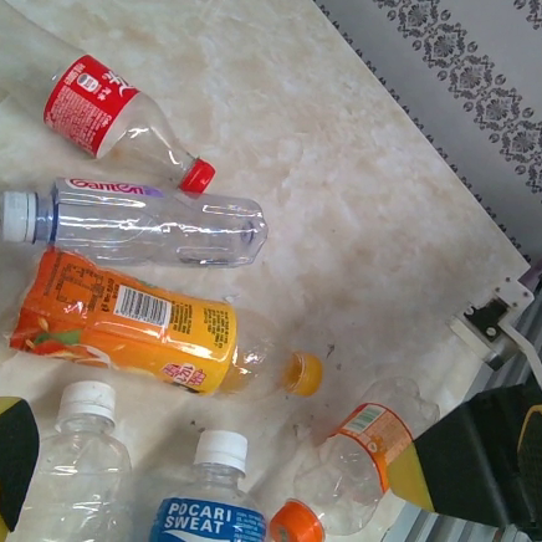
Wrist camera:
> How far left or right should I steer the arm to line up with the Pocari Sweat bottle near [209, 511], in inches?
Left: 1.4 inches
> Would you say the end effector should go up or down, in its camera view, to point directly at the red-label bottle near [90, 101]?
Up
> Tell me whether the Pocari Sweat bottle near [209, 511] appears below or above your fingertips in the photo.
Below
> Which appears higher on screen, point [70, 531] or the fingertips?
The fingertips
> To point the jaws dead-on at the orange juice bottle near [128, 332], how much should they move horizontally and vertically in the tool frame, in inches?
Left: 3.3 inches; down: 3.7 inches
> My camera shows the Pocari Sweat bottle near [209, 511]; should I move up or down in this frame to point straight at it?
Down
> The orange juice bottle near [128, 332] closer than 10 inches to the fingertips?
Yes
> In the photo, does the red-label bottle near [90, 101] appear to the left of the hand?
Yes
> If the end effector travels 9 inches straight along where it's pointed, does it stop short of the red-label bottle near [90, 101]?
Yes
